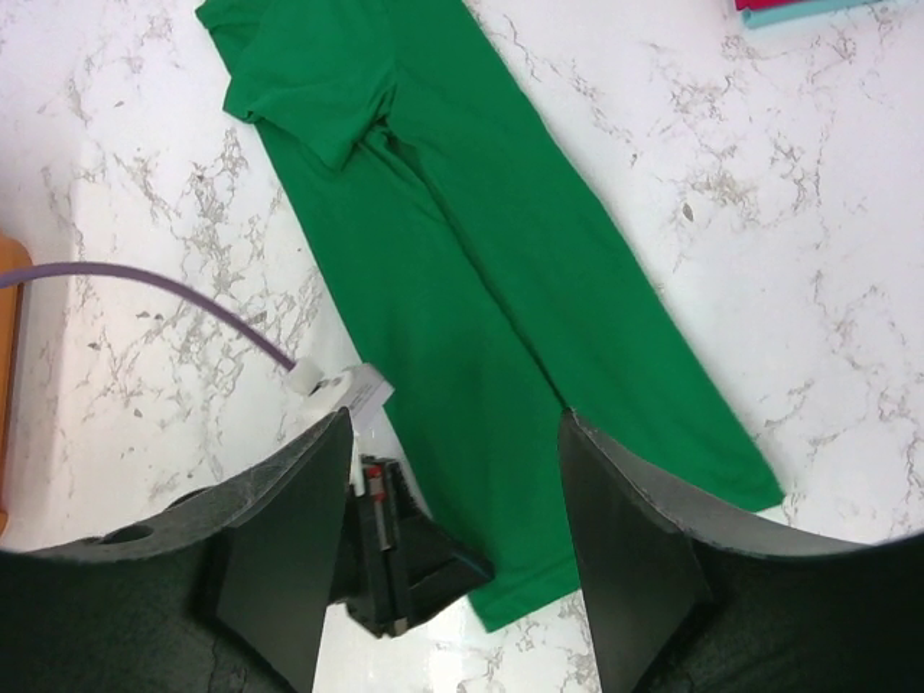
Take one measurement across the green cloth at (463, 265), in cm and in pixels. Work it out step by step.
Actual size ≈ 21.3 cm
Opposite edges: (346, 324), (597, 199)
Apparent size = √((597 − 346)² + (324 − 199)²) = 280 px
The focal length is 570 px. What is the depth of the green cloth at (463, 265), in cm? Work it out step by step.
Depth = focal length × actual size ÷ apparent size = 570 × 21.3 ÷ 280 = 43.4 cm
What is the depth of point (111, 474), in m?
0.515
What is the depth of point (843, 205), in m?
0.360
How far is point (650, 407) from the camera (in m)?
0.374
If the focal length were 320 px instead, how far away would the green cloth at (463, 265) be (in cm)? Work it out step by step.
Depth = focal length × actual size ÷ apparent size = 320 × 21.3 ÷ 280 = 24.3 cm
